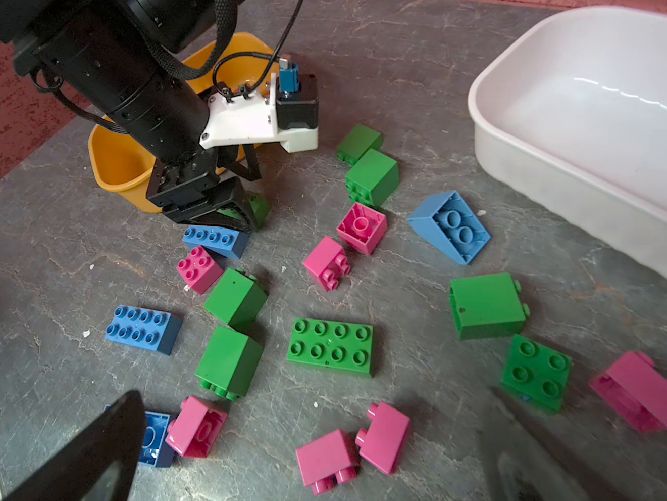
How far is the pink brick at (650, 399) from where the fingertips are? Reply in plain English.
The fingertips are 20.6 cm from the pink brick at (650, 399).

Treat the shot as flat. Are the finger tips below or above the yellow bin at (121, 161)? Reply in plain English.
In the shot, the finger tips are below the yellow bin at (121, 161).

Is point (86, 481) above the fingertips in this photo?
No.

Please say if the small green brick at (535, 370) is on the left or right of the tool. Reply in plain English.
Going by the photo, right.

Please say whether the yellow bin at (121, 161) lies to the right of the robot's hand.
no

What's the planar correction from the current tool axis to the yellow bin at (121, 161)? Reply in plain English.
Aligning the claw with the yellow bin at (121, 161) in the end effector's frame takes 23.6 cm to the left and 5.3 cm down.

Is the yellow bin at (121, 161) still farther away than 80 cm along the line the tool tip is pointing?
no

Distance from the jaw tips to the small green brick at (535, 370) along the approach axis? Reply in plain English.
8.4 cm from the fingertips.

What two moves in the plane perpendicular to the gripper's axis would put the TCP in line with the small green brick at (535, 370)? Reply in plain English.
The in-plane displacement from the gripper axis to the small green brick at (535, 370) amounts to 14.4 cm to the right and 8.6 cm down.

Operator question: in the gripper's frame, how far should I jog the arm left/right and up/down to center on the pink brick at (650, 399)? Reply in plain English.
In the gripper frame, pointing the fingers straight at the pink brick at (650, 399) calls for a shift of 18.4 cm to the right and 7.4 cm down.

